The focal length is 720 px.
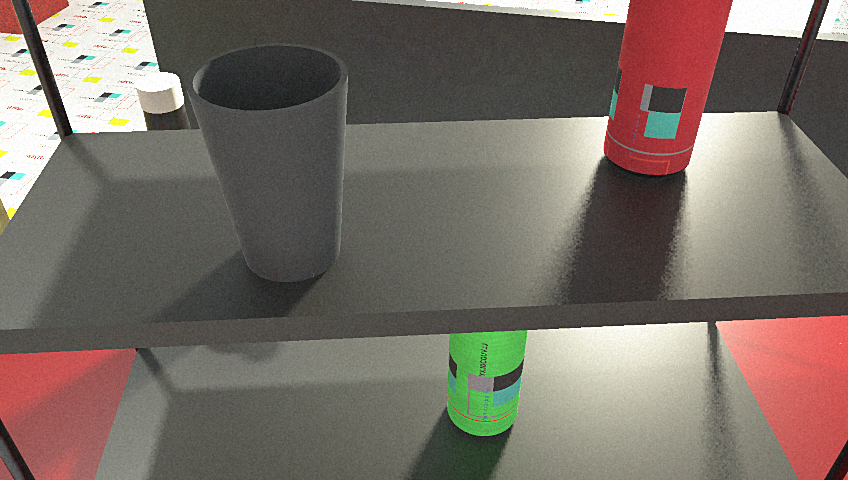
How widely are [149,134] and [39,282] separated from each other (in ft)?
0.485

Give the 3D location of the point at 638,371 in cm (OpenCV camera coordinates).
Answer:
(17.3, 10.6, 58.2)

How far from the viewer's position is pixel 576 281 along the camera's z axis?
36.5cm

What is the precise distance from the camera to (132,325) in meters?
0.341

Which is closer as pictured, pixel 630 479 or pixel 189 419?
pixel 630 479

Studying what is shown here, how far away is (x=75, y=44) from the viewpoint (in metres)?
2.800

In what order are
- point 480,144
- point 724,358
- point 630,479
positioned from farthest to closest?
1. point 724,358
2. point 630,479
3. point 480,144

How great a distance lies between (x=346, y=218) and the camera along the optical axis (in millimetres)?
406

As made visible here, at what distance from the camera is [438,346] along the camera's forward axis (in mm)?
603

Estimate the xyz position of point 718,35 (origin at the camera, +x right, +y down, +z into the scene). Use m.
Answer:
(0.157, -0.109, 0.386)

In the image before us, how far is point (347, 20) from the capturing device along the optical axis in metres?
0.893

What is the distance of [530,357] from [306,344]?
0.186 metres

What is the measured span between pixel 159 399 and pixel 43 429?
3.60 inches

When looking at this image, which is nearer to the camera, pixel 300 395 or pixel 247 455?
pixel 247 455

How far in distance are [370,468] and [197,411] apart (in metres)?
0.143

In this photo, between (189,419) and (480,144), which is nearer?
(480,144)

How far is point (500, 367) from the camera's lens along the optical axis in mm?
482

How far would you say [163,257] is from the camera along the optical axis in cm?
37.9

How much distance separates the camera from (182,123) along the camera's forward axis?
0.524 metres

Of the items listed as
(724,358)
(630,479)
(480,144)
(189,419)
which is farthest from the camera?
(724,358)

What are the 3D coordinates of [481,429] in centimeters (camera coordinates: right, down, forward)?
(4.2, 13.7, 52.2)

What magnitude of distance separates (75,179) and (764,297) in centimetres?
39.3

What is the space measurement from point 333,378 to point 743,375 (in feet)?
1.110
